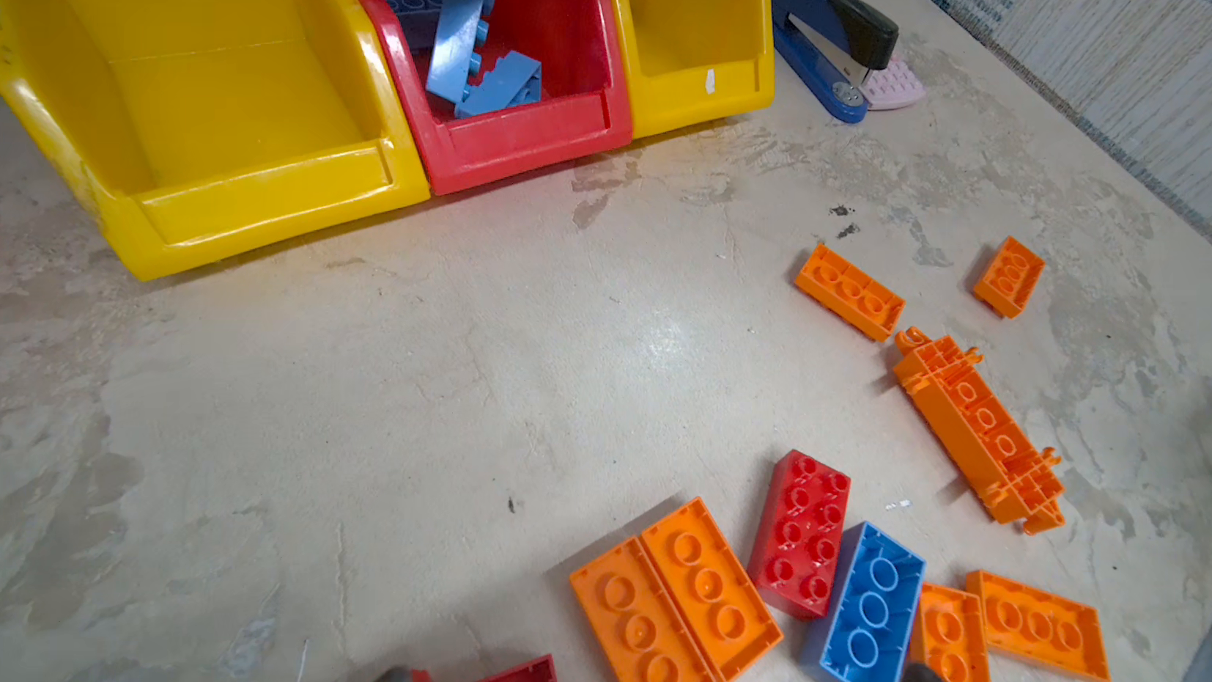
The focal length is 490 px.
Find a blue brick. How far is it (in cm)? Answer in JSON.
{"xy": [856, 641], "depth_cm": 20.7}
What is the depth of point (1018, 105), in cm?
49.3
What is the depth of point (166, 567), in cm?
17.8
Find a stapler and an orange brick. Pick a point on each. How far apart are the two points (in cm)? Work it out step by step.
Stapler: pixel (861, 32), depth: about 36.9 cm
Orange brick: pixel (636, 622), depth: about 19.7 cm
Offset across the image: about 37.8 cm
Depth offset = 36.9 - 19.7 = 17.2 cm
Distance = sqrt(offset across the image^2 + depth offset^2) = sqrt(37.8^2 + 17.2^2) = 41.5 cm
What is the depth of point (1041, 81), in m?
0.560
